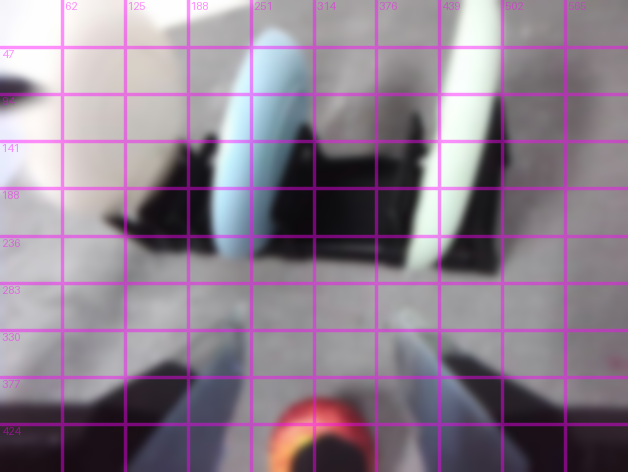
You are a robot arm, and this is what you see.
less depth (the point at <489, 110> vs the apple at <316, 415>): The point at <489, 110>
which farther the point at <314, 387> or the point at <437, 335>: The point at <314, 387>
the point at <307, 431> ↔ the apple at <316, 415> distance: 1.1 cm
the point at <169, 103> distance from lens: 40.6 cm
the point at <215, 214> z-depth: 31.6 cm
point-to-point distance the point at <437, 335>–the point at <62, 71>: 33.1 cm
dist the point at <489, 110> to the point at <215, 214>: 19.0 cm
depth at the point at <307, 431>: 29.0 cm
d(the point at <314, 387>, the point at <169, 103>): 28.3 cm
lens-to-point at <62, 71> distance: 31.8 cm
